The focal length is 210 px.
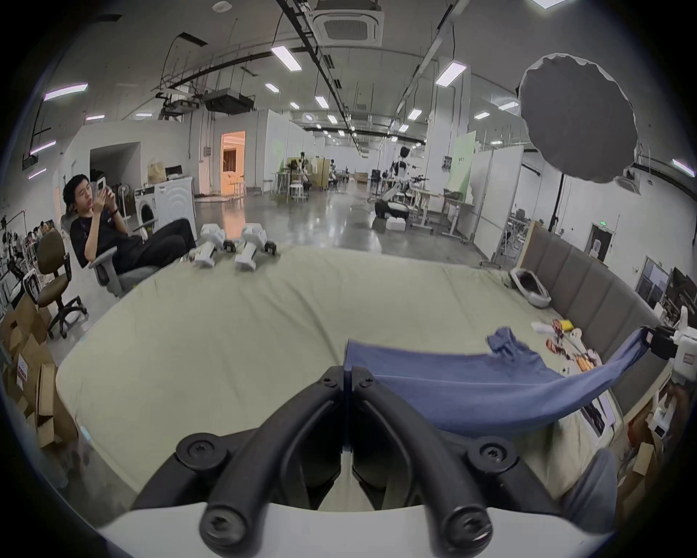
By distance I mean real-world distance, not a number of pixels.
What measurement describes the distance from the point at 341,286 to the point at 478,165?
4006mm

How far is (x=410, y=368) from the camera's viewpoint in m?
0.452

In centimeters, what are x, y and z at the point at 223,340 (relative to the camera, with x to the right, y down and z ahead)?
(-32.1, 15.7, 45.4)

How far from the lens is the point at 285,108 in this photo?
5.475m

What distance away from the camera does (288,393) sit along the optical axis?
365 mm

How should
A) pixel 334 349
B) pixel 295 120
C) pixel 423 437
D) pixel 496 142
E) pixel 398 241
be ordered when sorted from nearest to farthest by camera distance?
1. pixel 423 437
2. pixel 334 349
3. pixel 398 241
4. pixel 496 142
5. pixel 295 120

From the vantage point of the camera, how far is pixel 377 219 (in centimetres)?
406.6

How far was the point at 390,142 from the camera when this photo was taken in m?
5.925

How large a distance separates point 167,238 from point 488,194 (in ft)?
12.920

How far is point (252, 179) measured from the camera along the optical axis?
234.19 inches

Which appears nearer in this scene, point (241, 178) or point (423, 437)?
point (423, 437)

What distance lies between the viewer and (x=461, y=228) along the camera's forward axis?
3.787 meters

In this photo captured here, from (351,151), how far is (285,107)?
117.82 inches

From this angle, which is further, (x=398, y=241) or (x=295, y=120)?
(x=295, y=120)

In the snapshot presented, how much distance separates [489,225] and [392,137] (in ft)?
16.898

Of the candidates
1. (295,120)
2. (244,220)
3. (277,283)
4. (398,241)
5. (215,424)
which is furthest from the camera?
(295,120)

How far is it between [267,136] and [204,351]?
718.6 cm

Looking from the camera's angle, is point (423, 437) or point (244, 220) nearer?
point (423, 437)

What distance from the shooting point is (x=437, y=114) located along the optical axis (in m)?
4.252

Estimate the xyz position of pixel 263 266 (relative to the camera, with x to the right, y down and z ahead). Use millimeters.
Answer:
(-364, -58, 832)

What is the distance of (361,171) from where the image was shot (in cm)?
650.8

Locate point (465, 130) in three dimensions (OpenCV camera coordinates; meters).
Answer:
(3.389, -4.308, 4.279)

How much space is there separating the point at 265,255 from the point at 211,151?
7554 millimetres
